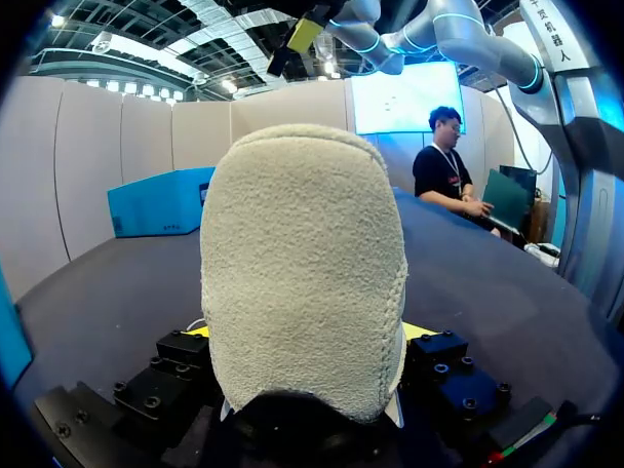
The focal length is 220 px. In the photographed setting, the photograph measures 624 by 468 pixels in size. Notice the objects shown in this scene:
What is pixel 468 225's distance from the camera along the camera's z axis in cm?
38.7

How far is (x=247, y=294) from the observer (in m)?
0.046

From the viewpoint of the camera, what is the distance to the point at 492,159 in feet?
5.535

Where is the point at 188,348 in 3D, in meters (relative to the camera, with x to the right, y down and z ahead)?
(-0.043, 0.040, 0.059)

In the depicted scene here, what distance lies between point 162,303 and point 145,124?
7.942 feet

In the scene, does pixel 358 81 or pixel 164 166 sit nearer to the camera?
pixel 358 81

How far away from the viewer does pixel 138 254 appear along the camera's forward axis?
317 millimetres

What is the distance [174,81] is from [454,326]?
6385 mm

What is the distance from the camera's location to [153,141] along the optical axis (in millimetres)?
1728

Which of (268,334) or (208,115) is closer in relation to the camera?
(268,334)

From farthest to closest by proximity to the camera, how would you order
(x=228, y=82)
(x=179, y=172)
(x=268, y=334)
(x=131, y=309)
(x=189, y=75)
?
(x=228, y=82) > (x=189, y=75) > (x=179, y=172) > (x=131, y=309) > (x=268, y=334)

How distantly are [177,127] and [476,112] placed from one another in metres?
3.434

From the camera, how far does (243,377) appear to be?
0.146 ft

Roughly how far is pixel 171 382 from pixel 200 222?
0.490 meters

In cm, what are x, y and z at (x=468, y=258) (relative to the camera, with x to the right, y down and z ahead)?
(21.8, 3.2, 24.4)

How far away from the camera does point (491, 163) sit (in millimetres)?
1706

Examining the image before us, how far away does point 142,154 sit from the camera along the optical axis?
5.290 feet

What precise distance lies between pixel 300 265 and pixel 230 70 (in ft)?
20.067

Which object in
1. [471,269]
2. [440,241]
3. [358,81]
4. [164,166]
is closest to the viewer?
[471,269]

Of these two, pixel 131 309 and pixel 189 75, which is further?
pixel 189 75

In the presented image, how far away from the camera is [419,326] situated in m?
0.143

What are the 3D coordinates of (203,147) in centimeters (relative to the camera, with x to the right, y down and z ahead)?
(-134.5, -108.6, 231.1)

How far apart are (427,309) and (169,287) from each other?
0.272 metres
